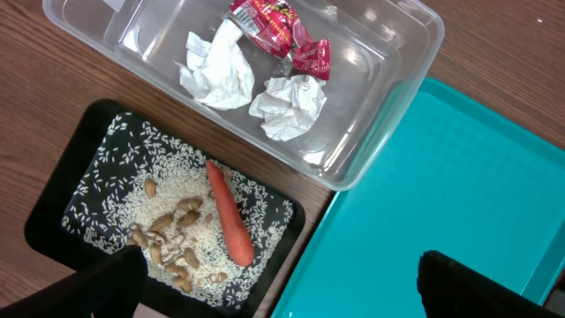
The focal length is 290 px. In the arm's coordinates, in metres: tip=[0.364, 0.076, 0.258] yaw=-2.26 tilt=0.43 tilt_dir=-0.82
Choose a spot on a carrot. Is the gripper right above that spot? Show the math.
Carrot: pixel (238, 239)
Where the gripper would land: (270, 181)
Offset right in the image ≈ -0.036 m
Offset up in the image ≈ -0.065 m
Image right, in the arm's axes = (cos(yaw), sin(yaw)) = (cos(-2.26), sin(-2.26)) = (-0.636, -0.772)
Image up, in the arm's axes = (-sin(yaw), cos(yaw)) = (0.772, -0.636)
Move = offset right × image right + offset up × image up = -0.036 × (-0.636, -0.772) + (-0.065) × (0.772, -0.636) = (-0.027, 0.069) m
Goal = tip + move = (0.364, 0.076) + (-0.027, 0.069) = (0.337, 0.145) m
Distance to move = √((-0.027)² + 0.069²) = 0.074 m
Lined up (within 0.02 m)? 0.074 ≥ 0.02, so no
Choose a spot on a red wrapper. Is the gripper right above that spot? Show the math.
Red wrapper: pixel (266, 18)
Where the gripper would land: (270, 181)
Offset right in the image ≈ -0.007 m
Offset up in the image ≈ 0.185 m
Image right, in the arm's axes = (cos(yaw), sin(yaw)) = (cos(-2.26), sin(-2.26)) = (-0.636, -0.772)
Image up, in the arm's axes = (-sin(yaw), cos(yaw)) = (0.772, -0.636)
Move = offset right × image right + offset up × image up = -0.007 × (-0.636, -0.772) + 0.185 × (0.772, -0.636) = (0.147, -0.112) m
Goal = tip + move = (0.364, 0.076) + (0.147, -0.112) = (0.511, -0.036) m
Distance to move = √(0.147² + (-0.112)²) = 0.185 m
Lined up (within 0.02 m)? 0.185 ≥ 0.02, so no
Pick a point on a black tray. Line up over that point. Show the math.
Black tray: pixel (59, 246)
Where the gripper would land: (270, 181)
Offset right in the image ≈ -0.254 m
Offset up in the image ≈ -0.080 m
Image right, in the arm's axes = (cos(yaw), sin(yaw)) = (cos(-2.26), sin(-2.26)) = (-0.636, -0.772)
Image up, in the arm's axes = (-sin(yaw), cos(yaw)) = (0.772, -0.636)
Move = offset right × image right + offset up × image up = -0.254 × (-0.636, -0.772) + (-0.080) × (0.772, -0.636) = (0.100, 0.247) m
Goal = tip + move = (0.364, 0.076) + (0.100, 0.247) = (0.464, 0.323) m
Distance to move = √(0.100² + 0.247²) = 0.266 m
Already lined up (within 0.02 m)? 0.266 ≥ 0.02, so no
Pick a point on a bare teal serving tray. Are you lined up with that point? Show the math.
Bare teal serving tray: pixel (457, 194)
Where the gripper would land: (270, 181)
Offset right in the image ≈ 0.241 m
Offset up in the image ≈ -0.016 m
Image right, in the arm's axes = (cos(yaw), sin(yaw)) = (cos(-2.26), sin(-2.26)) = (-0.636, -0.772)
Image up, in the arm's axes = (-sin(yaw), cos(yaw)) = (0.772, -0.636)
Move = offset right × image right + offset up × image up = 0.241 × (-0.636, -0.772) + (-0.016) × (0.772, -0.636) = (-0.166, -0.176) m
Goal = tip + move = (0.364, 0.076) + (-0.166, -0.176) = (0.198, -0.100) m
Distance to move = √((-0.166)² + (-0.176)²) = 0.242 m
Lined up (within 0.02 m)? 0.242 ≥ 0.02, so no
